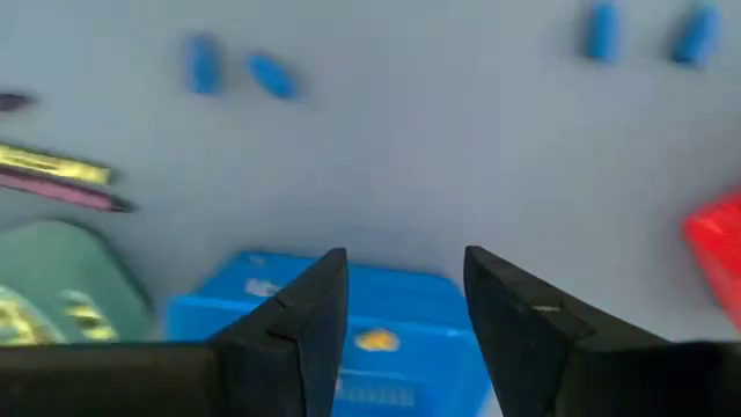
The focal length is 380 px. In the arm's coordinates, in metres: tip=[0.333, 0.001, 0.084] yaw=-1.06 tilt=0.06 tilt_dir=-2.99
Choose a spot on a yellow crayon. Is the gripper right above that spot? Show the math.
Yellow crayon: at (37, 160)
Going straight down, the gripper lands at: (394, 171)
Gap right in the image ~ -0.171 m
Gap up in the image ~ 0.008 m
Image right, in the arm's axes = (cos(yaw), sin(yaw)) = (cos(-1.06), sin(-1.06)) = (0.489, -0.872)
Image up, in the arm's axes = (-sin(yaw), cos(yaw)) = (0.872, 0.489)
Move = gap right * image right + gap up * image up = -0.171 * (0.489, -0.872) + 0.008 * (0.872, 0.489) = (-0.077, 0.153) m
Target = tip + move = (0.333, 0.001) + (-0.077, 0.153) = (0.256, 0.154) m
Distance to move = sqrt((-0.077)**2 + 0.153**2) = 0.171 m
Lined up (within 0.02 m)? 0.171 >= 0.02, so no
